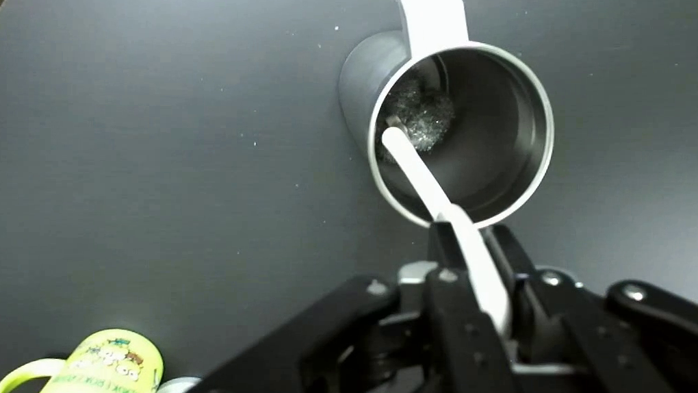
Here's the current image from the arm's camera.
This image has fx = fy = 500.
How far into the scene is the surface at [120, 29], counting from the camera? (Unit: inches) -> It's roughly 16.4 inches from the lens.
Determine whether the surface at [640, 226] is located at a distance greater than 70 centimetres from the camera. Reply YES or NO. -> NO
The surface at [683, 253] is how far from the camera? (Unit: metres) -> The camera is 0.505 metres from the surface at [683, 253].
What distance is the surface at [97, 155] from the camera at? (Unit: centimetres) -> Roughly 44.6 centimetres.
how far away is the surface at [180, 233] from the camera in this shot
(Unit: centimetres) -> 47.2 centimetres from the camera.
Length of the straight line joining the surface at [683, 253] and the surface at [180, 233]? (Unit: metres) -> I get 0.506 metres.
